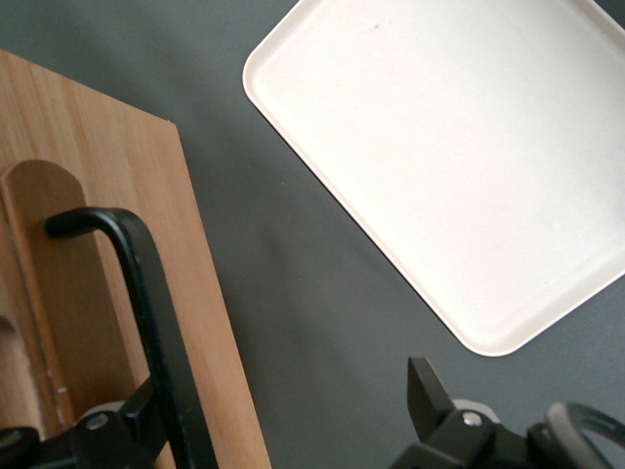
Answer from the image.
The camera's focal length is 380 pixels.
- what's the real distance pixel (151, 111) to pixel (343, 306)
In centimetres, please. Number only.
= 30.4
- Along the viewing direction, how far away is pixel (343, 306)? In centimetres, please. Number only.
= 38.9
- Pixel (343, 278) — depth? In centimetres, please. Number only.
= 38.7
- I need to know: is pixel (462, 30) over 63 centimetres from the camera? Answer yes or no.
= No.
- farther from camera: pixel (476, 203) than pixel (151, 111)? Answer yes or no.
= No.
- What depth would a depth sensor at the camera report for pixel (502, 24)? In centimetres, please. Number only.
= 33.5
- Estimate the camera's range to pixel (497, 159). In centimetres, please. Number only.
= 34.4
